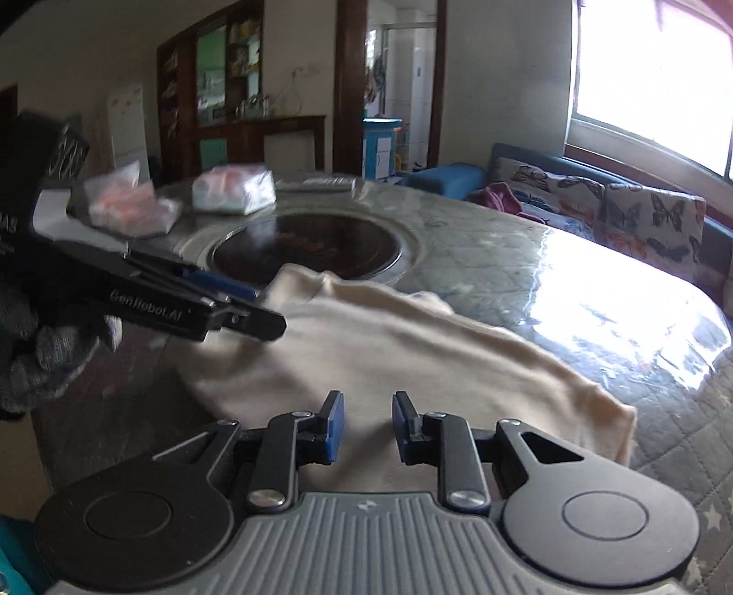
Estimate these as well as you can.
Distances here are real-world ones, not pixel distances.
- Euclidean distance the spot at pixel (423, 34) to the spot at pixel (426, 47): 0.20 meters
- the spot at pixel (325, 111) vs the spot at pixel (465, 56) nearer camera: the spot at pixel (465, 56)
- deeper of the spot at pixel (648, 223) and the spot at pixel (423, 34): the spot at pixel (423, 34)
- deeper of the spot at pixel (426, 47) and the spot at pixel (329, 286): the spot at pixel (426, 47)
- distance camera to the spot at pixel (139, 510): 0.04 meters
